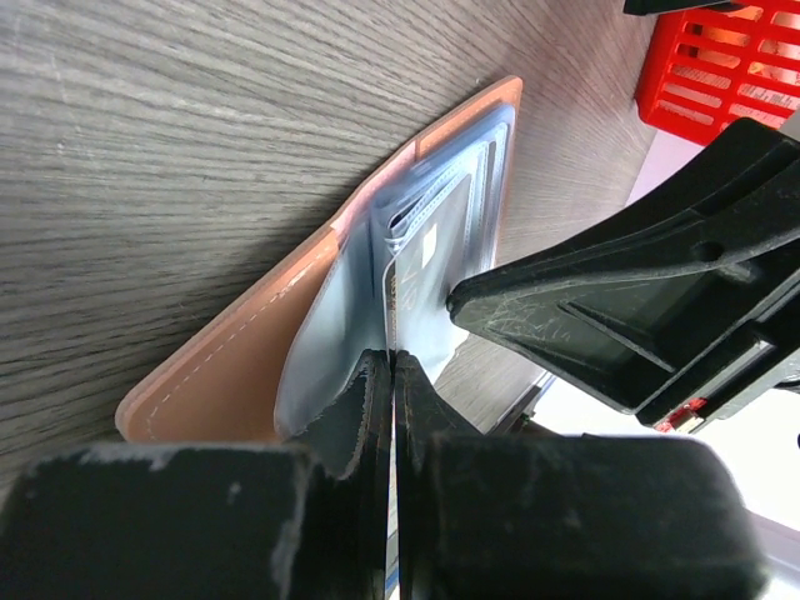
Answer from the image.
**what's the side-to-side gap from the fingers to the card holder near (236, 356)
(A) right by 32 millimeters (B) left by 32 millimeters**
(B)

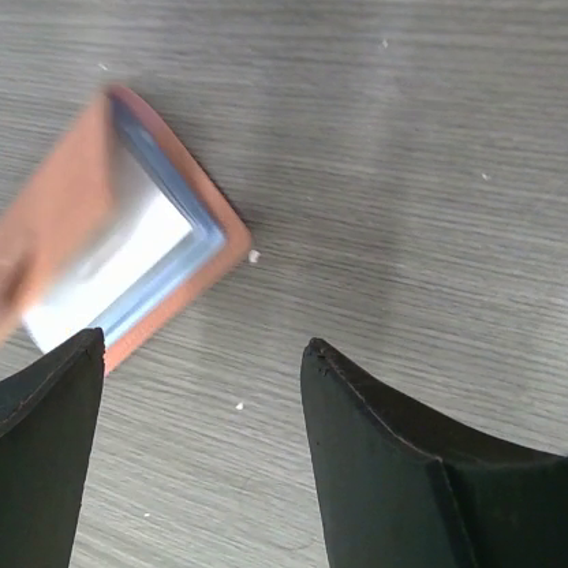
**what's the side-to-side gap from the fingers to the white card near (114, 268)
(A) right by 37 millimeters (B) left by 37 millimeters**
(B)

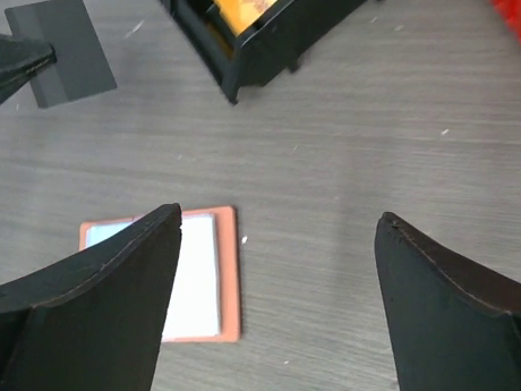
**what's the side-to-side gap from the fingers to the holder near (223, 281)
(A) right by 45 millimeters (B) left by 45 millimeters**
(B)

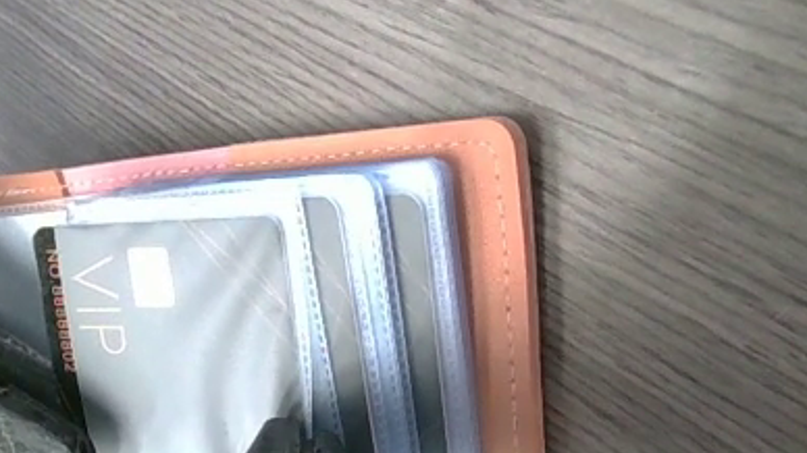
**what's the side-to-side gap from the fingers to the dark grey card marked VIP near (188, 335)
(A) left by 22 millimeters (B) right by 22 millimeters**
(A)

